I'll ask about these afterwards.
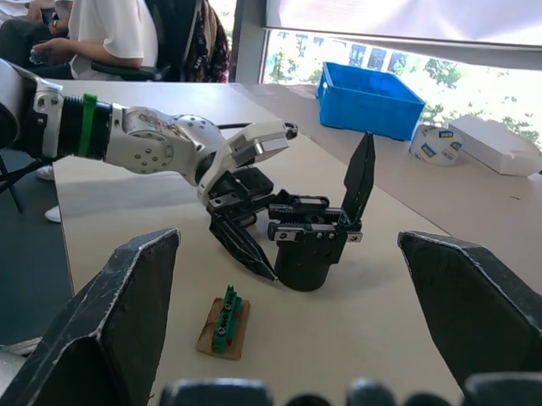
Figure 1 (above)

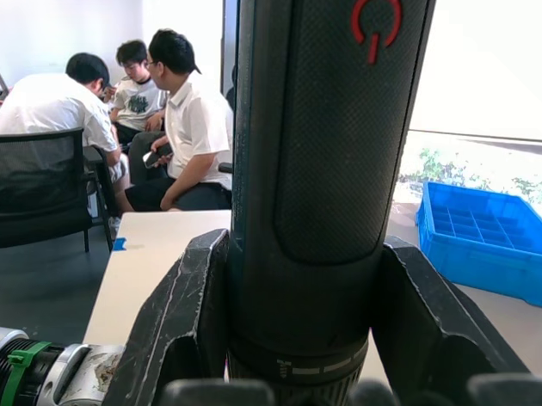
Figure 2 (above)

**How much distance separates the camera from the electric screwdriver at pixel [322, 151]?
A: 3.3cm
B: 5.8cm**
B

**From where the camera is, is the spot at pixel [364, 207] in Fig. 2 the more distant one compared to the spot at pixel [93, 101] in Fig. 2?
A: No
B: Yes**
A

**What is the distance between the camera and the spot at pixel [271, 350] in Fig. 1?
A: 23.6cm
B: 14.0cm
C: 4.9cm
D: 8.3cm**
A

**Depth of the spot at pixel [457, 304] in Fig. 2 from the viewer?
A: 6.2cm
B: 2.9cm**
A

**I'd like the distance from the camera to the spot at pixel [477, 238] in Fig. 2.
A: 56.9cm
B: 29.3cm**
A

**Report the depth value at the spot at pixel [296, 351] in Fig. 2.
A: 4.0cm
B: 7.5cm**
B

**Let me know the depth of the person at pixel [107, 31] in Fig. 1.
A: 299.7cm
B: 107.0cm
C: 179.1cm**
B

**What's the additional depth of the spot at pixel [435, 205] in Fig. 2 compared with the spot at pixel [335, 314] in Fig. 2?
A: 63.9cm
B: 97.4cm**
A

